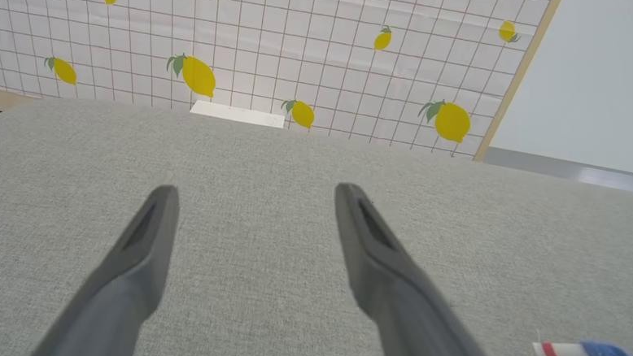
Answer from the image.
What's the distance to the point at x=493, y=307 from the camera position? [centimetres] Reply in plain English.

The camera is 26.8 centimeters from the point at x=493, y=307.

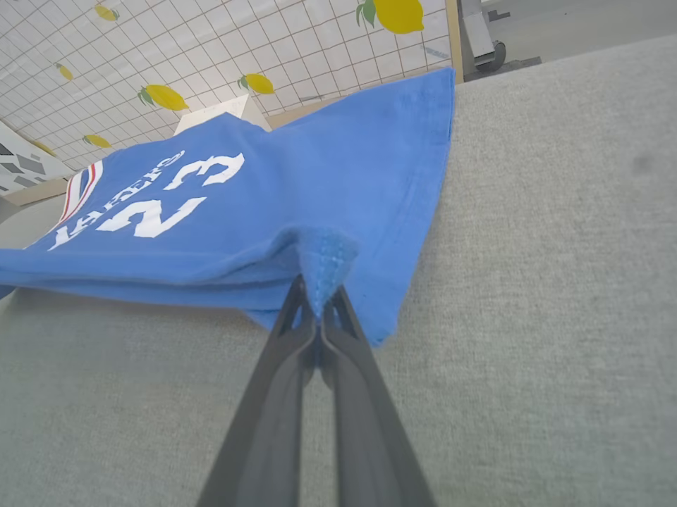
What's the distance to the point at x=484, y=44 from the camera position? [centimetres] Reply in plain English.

The camera is 72.5 centimeters from the point at x=484, y=44.

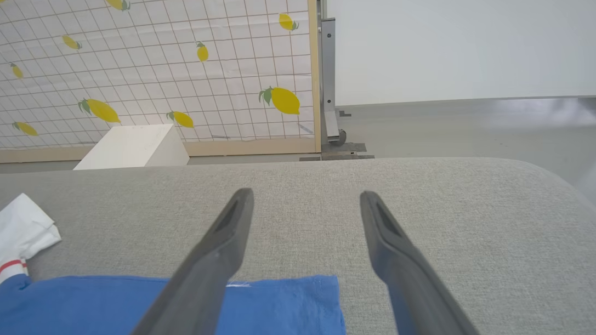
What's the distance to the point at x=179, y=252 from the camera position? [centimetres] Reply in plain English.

The camera is 26.2 centimeters from the point at x=179, y=252.

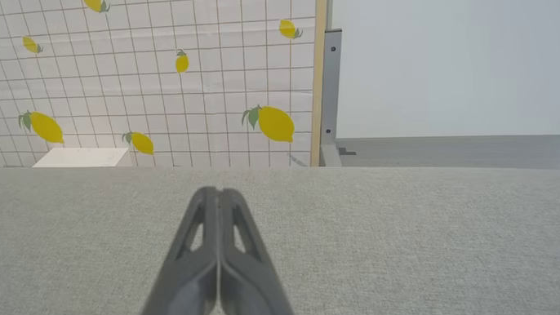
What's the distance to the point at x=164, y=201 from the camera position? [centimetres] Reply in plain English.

The camera is 38.1 centimeters from the point at x=164, y=201.

